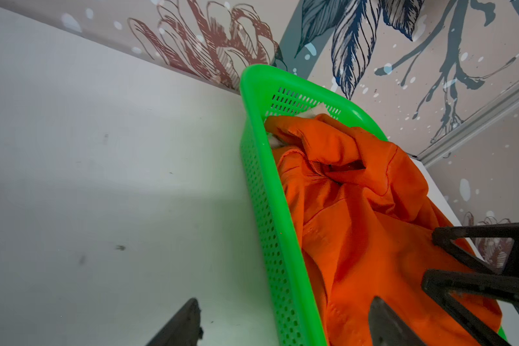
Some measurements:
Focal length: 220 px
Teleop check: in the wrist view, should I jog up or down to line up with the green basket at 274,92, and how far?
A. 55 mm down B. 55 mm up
B
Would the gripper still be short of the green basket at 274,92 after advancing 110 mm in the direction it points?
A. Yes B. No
A
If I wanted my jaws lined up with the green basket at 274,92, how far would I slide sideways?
7 mm left
